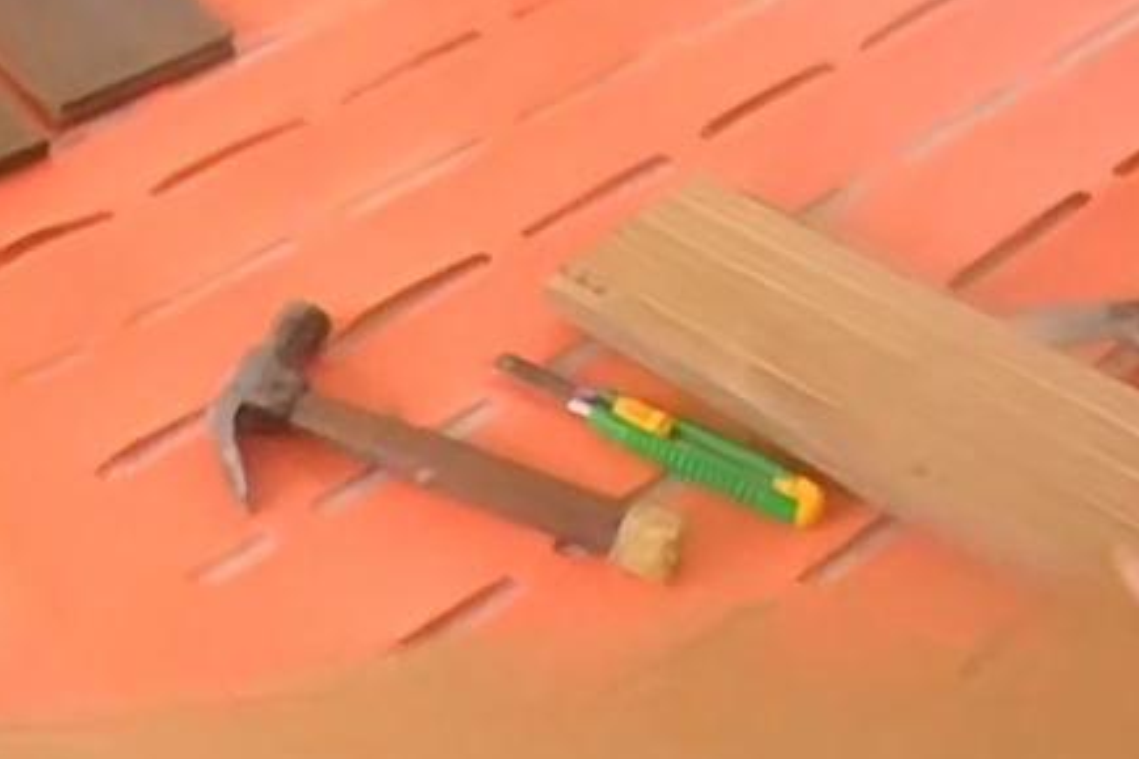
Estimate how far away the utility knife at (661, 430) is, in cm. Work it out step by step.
Opposite edges: (498, 366), (825, 507)
Physical size across the view ≈ 20.5 cm
Size in pixels = √((825 − 498)² + (507 − 366)²) = 356 px
Focal length ≈ 1730 px
Distance from the camera = focal length × physical size ÷ size in pixels = 1730 × 20.5 ÷ 356 = 99.6 cm
